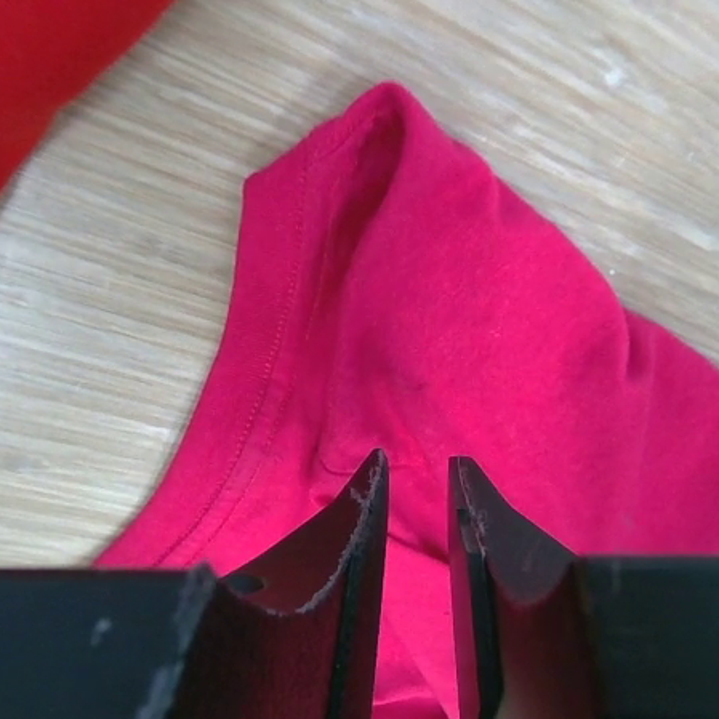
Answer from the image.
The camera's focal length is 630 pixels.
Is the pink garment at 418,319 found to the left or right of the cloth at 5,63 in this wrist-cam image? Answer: right
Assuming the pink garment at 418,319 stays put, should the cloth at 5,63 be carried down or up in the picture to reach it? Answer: down
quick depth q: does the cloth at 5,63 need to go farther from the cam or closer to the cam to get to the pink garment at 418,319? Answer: farther
